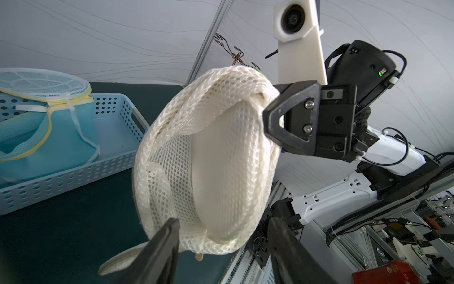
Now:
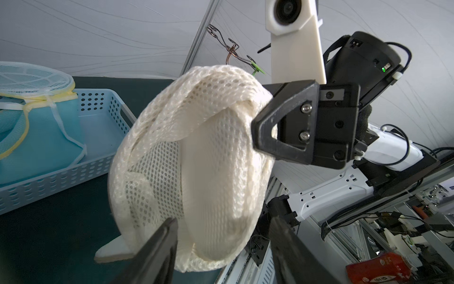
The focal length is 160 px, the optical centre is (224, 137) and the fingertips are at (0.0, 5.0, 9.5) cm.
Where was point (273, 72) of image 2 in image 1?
[280, 75]
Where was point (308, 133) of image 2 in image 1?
[310, 126]
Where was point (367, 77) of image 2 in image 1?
[365, 81]
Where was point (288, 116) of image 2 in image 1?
[293, 111]
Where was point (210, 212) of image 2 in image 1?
[224, 194]
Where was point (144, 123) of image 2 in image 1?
[168, 114]
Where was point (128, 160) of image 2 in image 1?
[152, 146]
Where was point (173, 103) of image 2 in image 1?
[196, 96]
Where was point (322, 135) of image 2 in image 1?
[323, 129]
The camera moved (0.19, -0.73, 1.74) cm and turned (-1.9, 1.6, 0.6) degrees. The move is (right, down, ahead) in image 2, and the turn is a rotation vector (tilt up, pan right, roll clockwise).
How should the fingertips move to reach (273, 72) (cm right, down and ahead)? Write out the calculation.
Match in image 1: (280, 75)
Lens distortion: small
With the camera's turn undone = (280, 75) rotated by (1.9, -1.6, -0.6) degrees = (275, 69)
Shift in y = 69 - 72 = -3 px, too small to triangulate
Depth by eye ≈ 15.6 cm
Right of the camera ≈ 4.8 cm
Down from the camera ≈ -5.9 cm
From the fingertips = (right, down, depth) - fingertips = (4.8, -5.9, 15.6) - (0.0, 5.0, 9.5) = (4.8, -10.9, 6.1) cm
Between the fingers? no
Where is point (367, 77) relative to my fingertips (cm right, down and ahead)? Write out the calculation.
Match in image 1: (365, 81)
Lens distortion: small
With the camera's turn undone = (365, 81) rotated by (1.9, -1.6, -0.6) degrees = (358, 75)
Shift in x = 358 - 367 = -9 px, too small to triangulate
Depth by eye ≈ 16.8 cm
Right of the camera ≈ 15.2 cm
Down from the camera ≈ -5.9 cm
From the fingertips = (right, down, depth) - fingertips = (15.2, -5.9, 16.8) - (0.0, 5.0, 9.5) = (15.2, -10.9, 7.3) cm
Between the fingers? no
